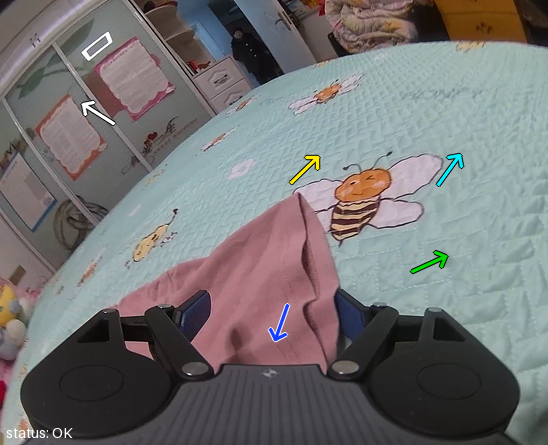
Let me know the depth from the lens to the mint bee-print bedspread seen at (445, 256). Around 12.3 centimetres.
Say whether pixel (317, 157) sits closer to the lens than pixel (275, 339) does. No.
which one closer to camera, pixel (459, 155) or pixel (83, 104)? Pixel (459, 155).
